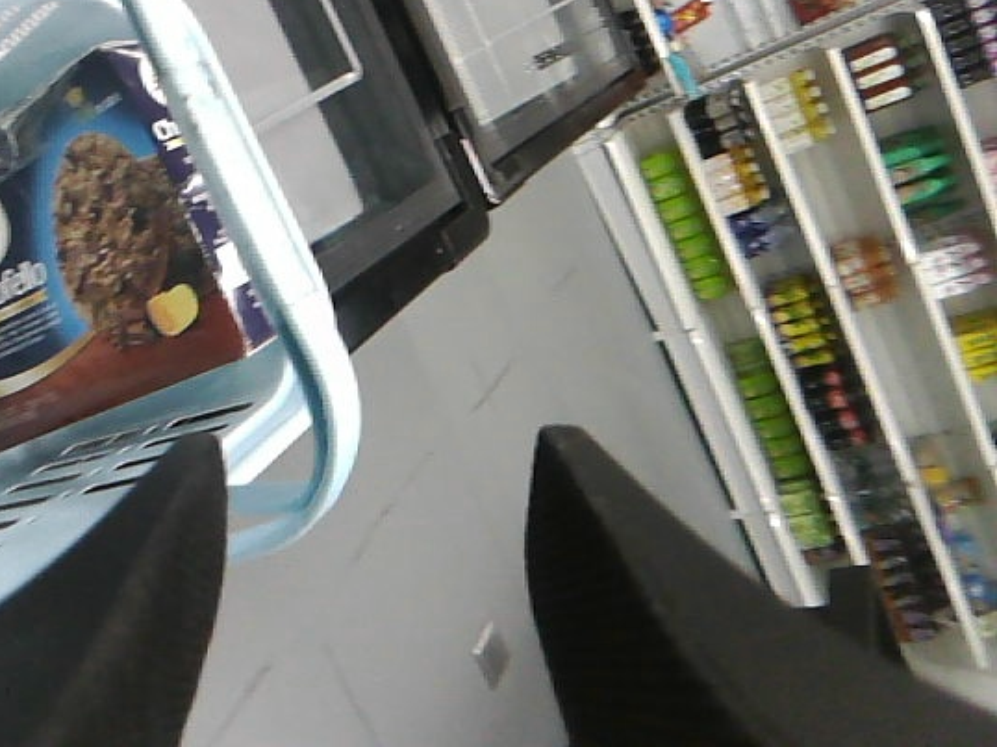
<question>Which border of the image, right or left, is nearer to the cookies at pixel (71, 264)?
(A) left
(B) right</question>
<answer>(A)</answer>
<question>Suppose the image is cut in two down the middle and only the right piece is saved. Is the cookies at pixel (71, 264) in the saved piece?
(A) no
(B) yes</question>
<answer>(A)</answer>
